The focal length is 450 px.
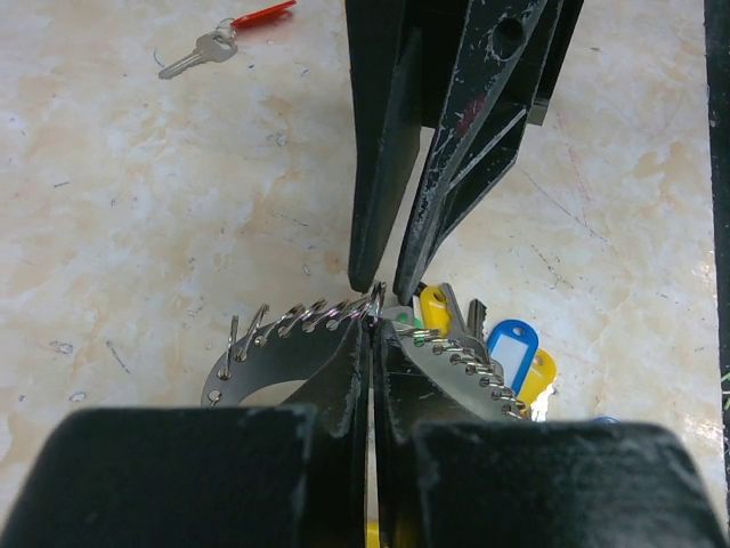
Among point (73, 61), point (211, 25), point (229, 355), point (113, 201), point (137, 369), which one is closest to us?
point (229, 355)

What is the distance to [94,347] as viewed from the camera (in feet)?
0.660

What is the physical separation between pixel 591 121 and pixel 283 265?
0.225 metres

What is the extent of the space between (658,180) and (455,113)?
0.223m

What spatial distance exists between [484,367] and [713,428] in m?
0.143

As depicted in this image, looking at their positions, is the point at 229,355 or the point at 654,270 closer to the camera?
the point at 229,355

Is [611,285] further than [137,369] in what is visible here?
Yes

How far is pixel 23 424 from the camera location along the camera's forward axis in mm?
185

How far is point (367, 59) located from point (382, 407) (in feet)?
0.307

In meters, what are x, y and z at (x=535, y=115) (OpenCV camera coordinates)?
(0.062, -0.060, 0.167)

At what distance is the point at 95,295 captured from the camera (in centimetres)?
21.1

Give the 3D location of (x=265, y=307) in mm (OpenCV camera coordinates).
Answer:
(-46, 14, 194)

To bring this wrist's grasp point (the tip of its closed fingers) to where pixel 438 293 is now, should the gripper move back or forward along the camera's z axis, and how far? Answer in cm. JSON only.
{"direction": "forward", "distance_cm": 7.4}

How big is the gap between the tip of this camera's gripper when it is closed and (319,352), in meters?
0.020

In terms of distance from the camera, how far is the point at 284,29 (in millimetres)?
302

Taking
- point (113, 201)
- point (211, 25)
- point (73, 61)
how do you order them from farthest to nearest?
1. point (211, 25)
2. point (73, 61)
3. point (113, 201)

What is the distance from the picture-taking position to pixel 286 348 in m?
0.150

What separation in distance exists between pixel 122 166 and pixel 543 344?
24.4 centimetres

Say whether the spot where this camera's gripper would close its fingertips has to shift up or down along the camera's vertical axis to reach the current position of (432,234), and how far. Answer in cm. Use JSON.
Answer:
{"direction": "up", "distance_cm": 3.2}

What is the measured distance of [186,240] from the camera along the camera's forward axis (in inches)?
8.98

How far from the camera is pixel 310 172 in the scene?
0.254 m

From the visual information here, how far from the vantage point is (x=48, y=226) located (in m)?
0.224

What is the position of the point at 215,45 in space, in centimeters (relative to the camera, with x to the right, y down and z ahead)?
(-10.1, -14.9, 28.7)

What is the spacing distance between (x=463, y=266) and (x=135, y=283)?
6.54 inches

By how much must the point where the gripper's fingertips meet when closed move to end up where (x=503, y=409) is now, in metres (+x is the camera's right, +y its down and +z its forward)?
(0.048, 0.030, 0.014)

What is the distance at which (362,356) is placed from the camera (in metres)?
0.115

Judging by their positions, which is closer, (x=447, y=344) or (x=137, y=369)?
(x=447, y=344)
